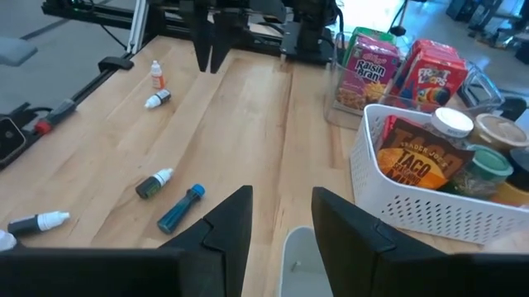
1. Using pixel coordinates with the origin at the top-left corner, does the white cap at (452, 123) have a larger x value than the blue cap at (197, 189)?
yes
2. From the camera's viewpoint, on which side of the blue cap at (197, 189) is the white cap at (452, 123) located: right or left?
right
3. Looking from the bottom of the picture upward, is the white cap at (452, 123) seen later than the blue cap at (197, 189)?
yes
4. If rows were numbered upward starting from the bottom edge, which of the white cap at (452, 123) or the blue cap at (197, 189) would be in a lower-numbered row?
the blue cap
